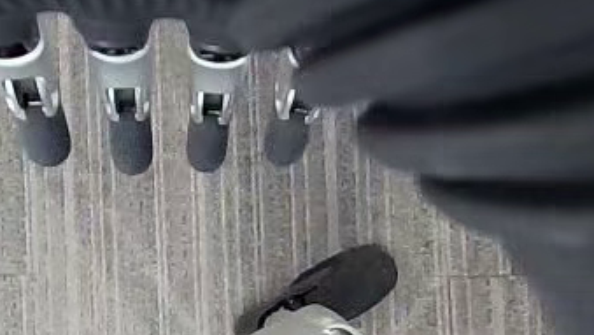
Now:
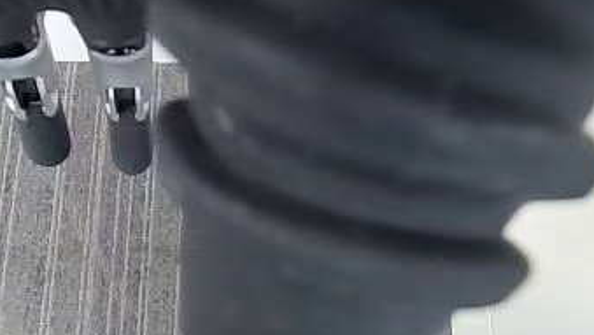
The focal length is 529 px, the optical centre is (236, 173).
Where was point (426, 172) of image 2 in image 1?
moved
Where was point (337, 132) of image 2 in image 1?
moved
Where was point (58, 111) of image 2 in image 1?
on the gripper
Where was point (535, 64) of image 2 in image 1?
on the gripper
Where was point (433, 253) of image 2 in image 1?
on the gripper
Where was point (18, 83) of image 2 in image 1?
on the gripper
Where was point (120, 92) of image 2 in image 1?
on the gripper
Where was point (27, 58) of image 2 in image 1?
on the gripper
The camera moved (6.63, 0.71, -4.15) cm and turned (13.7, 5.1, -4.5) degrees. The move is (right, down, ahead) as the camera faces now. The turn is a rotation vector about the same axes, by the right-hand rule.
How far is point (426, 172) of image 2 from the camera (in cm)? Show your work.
In image 1: it moved, so can't triangulate
Estimated depth: about 6.8 cm
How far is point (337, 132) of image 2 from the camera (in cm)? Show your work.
In image 1: it moved, so can't triangulate
Estimated depth: about 6.4 cm
